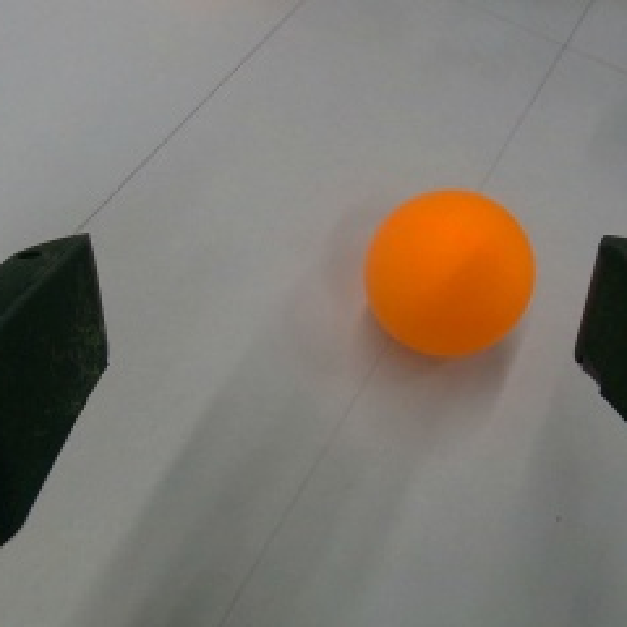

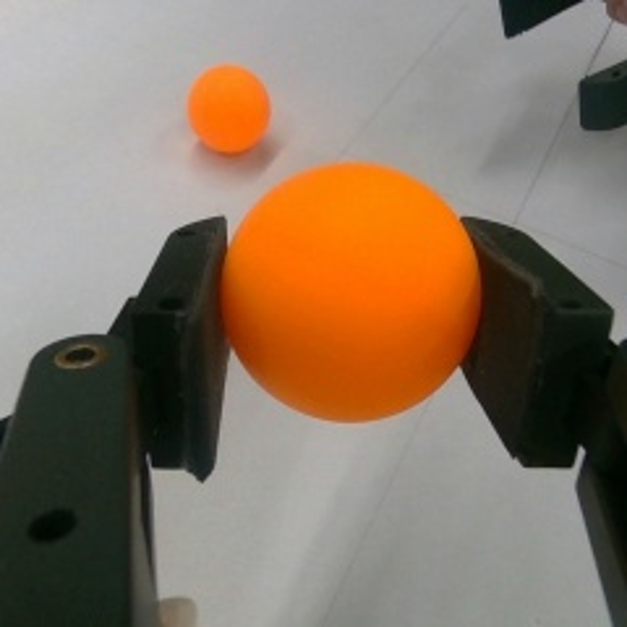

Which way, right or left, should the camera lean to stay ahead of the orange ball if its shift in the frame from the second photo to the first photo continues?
Right

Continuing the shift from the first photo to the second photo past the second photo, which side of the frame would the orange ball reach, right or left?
Left

